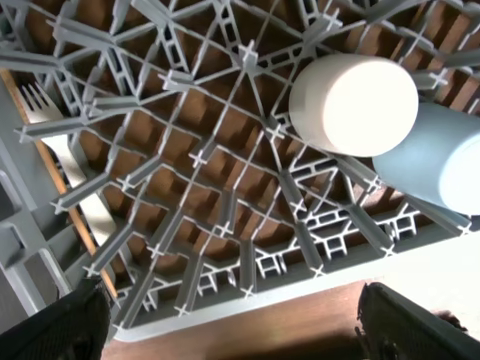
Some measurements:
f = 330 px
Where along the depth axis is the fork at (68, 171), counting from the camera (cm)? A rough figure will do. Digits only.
30

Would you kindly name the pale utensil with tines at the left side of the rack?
A fork

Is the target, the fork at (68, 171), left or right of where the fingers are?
left

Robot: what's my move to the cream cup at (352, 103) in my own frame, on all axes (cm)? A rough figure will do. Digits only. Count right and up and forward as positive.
(7, 3, 12)

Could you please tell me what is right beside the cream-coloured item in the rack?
A light-blue cup

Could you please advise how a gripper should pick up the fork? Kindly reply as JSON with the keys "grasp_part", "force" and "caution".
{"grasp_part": "handle", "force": "gentle but firm", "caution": "lift it slowly so the tines do not catch on the rack"}

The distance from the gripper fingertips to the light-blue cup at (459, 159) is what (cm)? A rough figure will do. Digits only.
18

